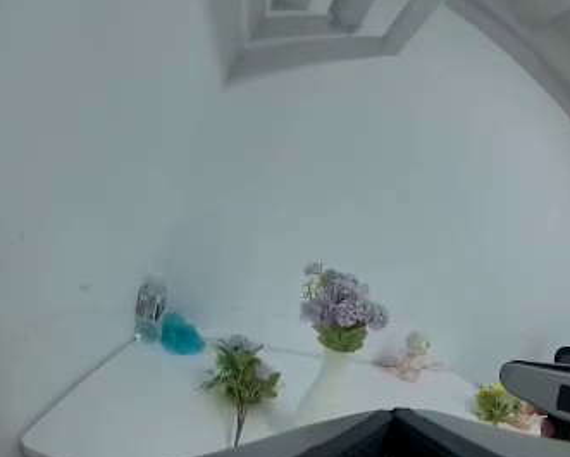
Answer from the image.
the spot at pixel (315,225) z-depth:
896 millimeters
the spot at pixel (489,80) camera range:
983 millimeters
distance the spot at pixel (343,212) to the spot at pixel (514,100):
1160 millimeters
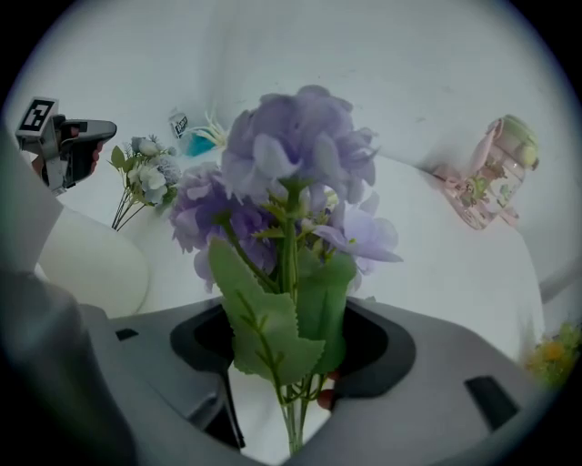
the spot at pixel (374,112) z-depth:
210 millimeters
the spot at pixel (171,164) camera range:
187 millimeters
distance the spot at pixel (386,127) to the spot at pixel (199,289):
418 millimeters
